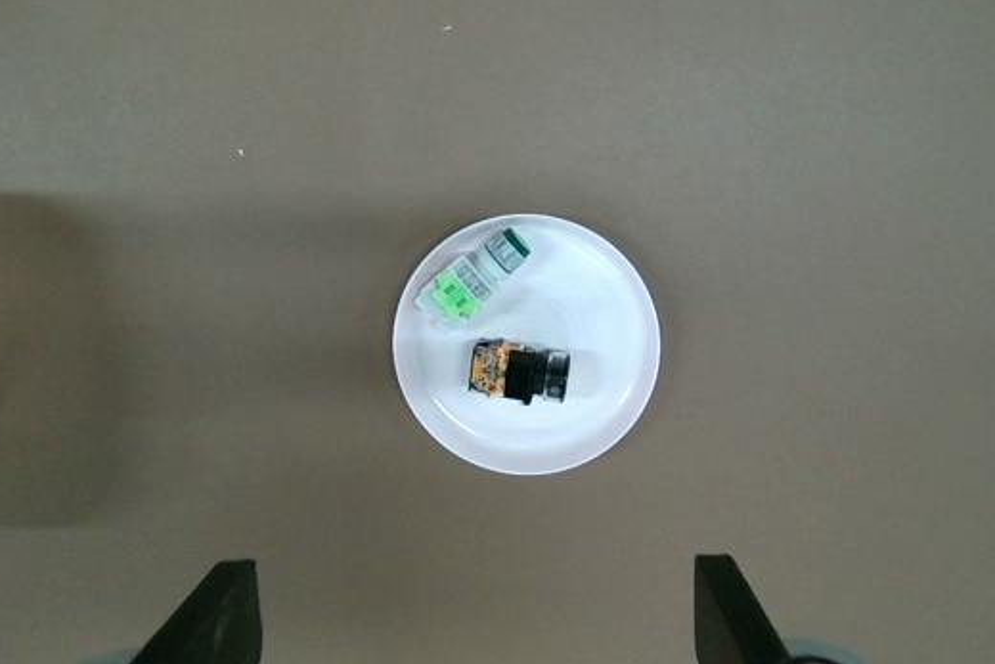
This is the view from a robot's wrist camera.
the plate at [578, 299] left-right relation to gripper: right
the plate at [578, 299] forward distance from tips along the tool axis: 355 millimetres
